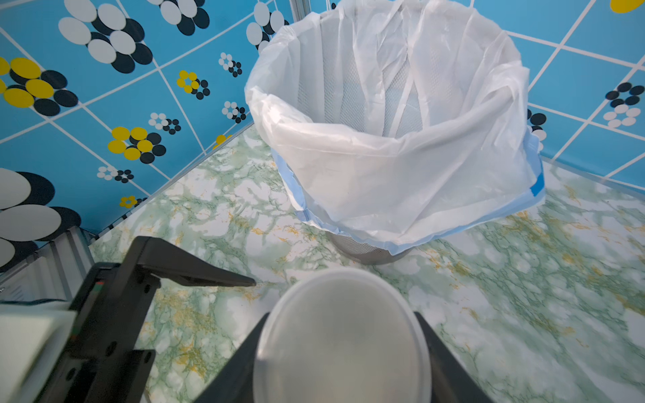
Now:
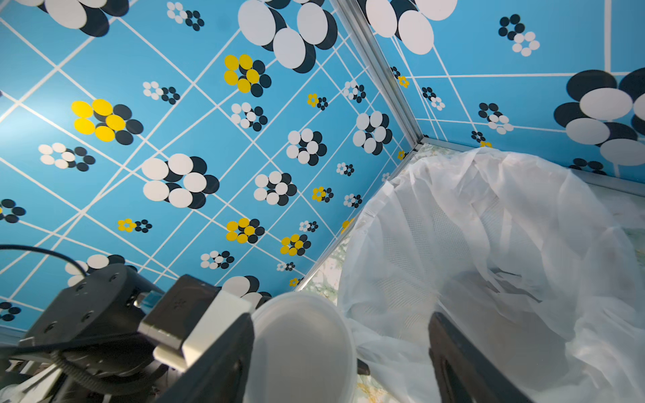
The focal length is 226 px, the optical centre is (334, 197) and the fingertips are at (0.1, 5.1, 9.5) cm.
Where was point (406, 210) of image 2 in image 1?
[325, 56]
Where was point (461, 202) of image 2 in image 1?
[378, 60]
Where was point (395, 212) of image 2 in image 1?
[315, 48]
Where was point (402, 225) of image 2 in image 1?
[318, 71]
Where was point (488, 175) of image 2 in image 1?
[409, 25]
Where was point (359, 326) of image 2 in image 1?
[277, 99]
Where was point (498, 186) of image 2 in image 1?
[414, 40]
